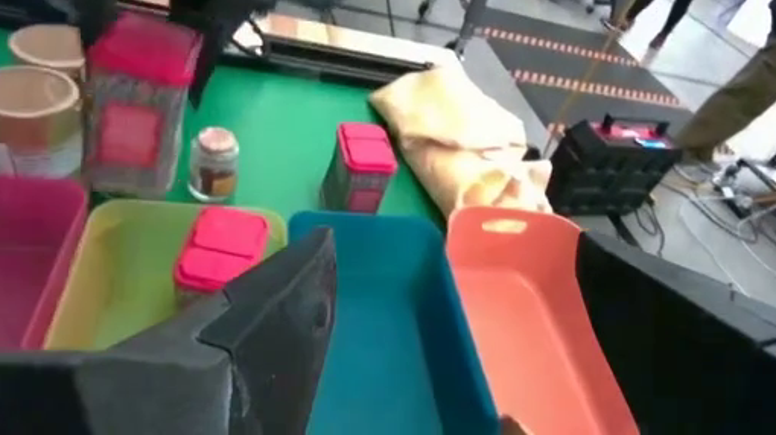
Q1. Pulling the small jar at (215, 152) toward the side edge of the photo it's closest to: left or right?
A1. Left.

Q2. Does the right side of the frame lie nearer to the small jar at (215, 152) than the left side does?
A2. No.

